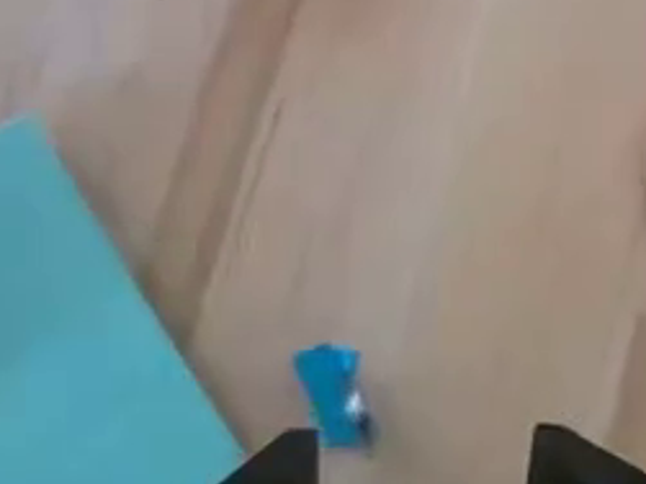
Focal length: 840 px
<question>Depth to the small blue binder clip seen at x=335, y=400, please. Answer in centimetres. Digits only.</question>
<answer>13.0</answer>
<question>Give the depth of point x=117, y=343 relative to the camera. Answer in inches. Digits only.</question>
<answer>4.6</answer>
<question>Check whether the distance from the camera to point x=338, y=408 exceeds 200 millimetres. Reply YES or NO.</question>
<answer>NO</answer>
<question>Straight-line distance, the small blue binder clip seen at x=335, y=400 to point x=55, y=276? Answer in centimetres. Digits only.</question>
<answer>4.6</answer>
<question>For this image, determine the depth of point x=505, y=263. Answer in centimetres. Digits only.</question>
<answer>15.0</answer>
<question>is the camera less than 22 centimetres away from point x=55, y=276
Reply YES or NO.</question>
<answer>YES</answer>
